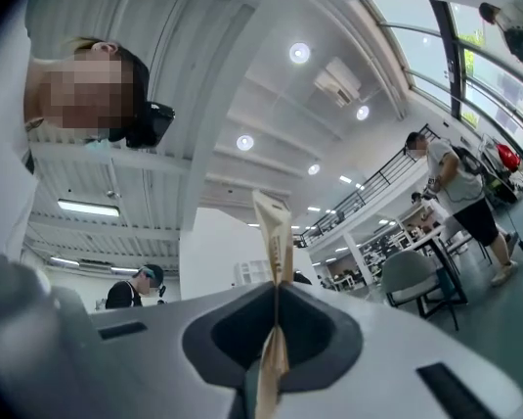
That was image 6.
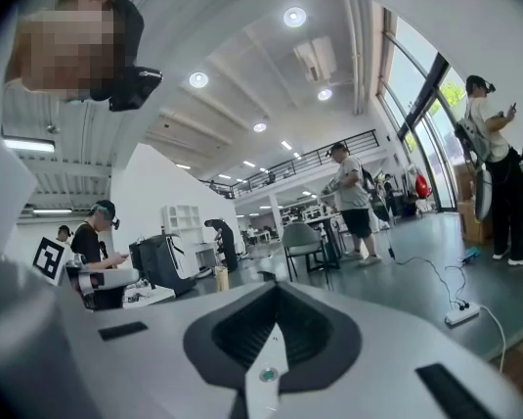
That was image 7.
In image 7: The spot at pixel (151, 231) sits 10 feet from the camera.
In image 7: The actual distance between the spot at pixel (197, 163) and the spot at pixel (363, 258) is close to 33 feet.
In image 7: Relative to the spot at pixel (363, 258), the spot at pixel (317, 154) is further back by 14 feet.
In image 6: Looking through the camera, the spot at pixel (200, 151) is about 5 feet away.
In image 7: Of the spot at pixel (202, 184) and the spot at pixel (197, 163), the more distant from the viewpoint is the spot at pixel (197, 163).
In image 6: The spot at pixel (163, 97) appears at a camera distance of 4 feet.
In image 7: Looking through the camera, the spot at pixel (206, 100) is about 17 feet away.
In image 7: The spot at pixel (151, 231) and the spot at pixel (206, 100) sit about 17 feet from each other.
